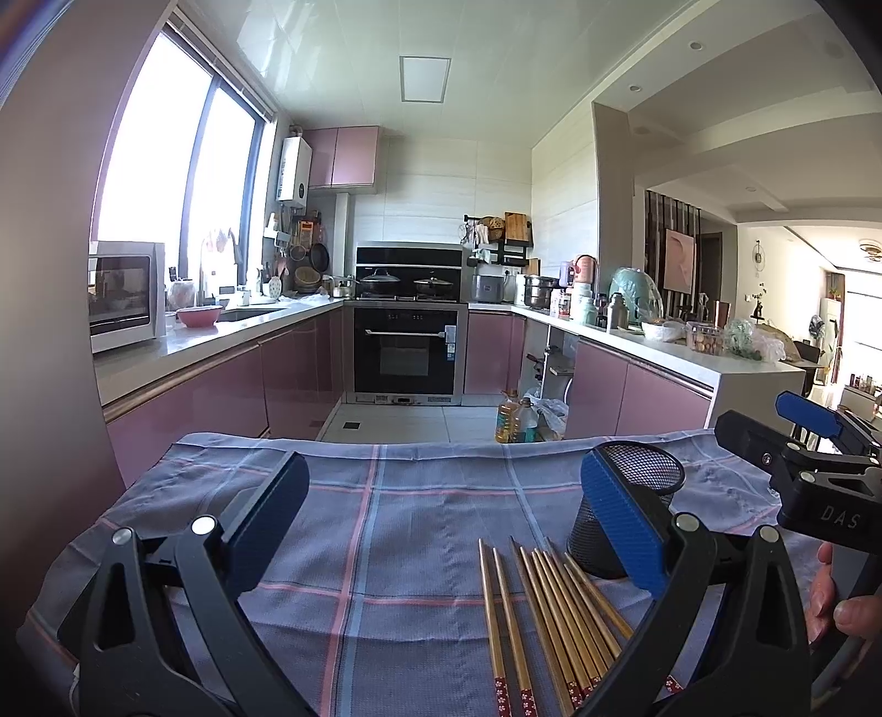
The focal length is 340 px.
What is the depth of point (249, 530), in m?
0.07
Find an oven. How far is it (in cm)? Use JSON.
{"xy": [405, 354], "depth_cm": 245.7}
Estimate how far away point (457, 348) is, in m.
2.46
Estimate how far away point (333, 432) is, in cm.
200.1
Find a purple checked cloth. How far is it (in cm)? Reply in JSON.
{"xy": [365, 606], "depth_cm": 19.1}
